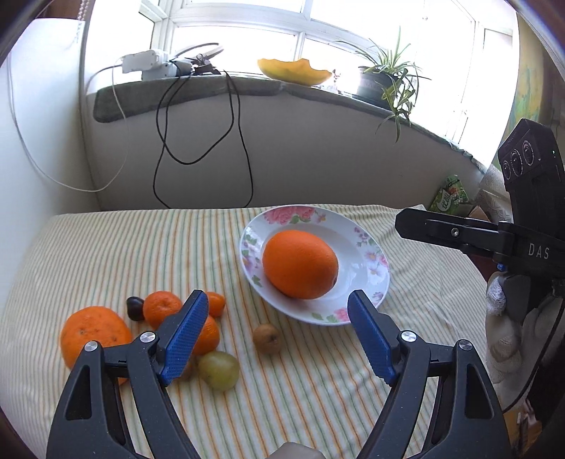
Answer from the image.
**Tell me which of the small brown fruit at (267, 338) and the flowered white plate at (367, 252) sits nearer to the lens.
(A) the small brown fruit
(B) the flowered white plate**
(A)

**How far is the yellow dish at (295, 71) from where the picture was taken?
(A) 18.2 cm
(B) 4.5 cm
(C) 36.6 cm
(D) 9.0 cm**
(C)

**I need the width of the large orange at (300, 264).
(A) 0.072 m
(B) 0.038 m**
(A)

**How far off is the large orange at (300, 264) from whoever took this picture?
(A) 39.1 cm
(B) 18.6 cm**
(B)

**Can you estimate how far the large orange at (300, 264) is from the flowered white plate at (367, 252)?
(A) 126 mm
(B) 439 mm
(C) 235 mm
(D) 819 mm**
(A)

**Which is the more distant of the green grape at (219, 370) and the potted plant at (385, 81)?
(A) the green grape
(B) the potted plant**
(B)

